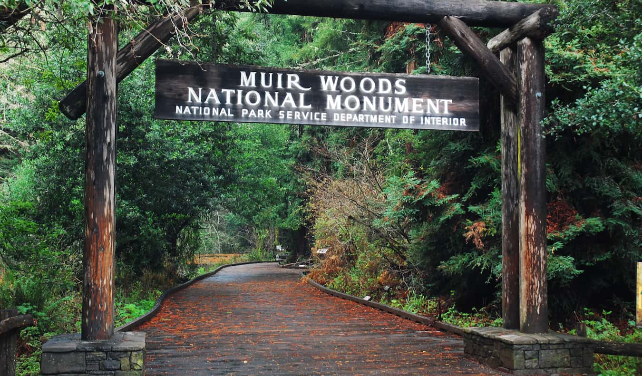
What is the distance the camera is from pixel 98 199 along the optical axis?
260 inches

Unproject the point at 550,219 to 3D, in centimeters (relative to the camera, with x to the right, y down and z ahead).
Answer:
(383, 52, 978)

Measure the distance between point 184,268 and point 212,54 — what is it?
15.5 m

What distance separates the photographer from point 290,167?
106 ft

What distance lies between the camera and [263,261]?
4766cm

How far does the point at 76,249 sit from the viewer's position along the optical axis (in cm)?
1561

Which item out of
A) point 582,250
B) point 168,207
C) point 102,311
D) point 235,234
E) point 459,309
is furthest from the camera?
point 235,234

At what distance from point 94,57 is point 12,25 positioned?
36.2 inches

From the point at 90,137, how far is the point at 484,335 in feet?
17.8

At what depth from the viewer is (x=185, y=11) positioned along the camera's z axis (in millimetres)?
6992

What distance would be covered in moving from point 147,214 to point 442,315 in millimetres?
9903

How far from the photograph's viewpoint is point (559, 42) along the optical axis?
770 cm

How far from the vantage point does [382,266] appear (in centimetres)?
1655

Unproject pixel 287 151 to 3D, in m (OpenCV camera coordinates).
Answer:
(-1.93, -2.11, 33.72)

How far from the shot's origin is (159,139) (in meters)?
16.0

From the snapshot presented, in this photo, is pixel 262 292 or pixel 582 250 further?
pixel 262 292

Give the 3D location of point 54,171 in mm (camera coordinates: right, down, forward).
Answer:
(-6765, -422, 14867)

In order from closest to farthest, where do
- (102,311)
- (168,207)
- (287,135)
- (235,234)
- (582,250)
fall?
(102,311), (582,250), (168,207), (287,135), (235,234)

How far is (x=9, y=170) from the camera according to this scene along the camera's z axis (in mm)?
31375

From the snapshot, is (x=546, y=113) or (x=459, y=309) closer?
(x=546, y=113)

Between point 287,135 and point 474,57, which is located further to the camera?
point 287,135

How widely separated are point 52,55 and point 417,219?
9.79 meters

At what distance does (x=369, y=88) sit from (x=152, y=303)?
410 inches
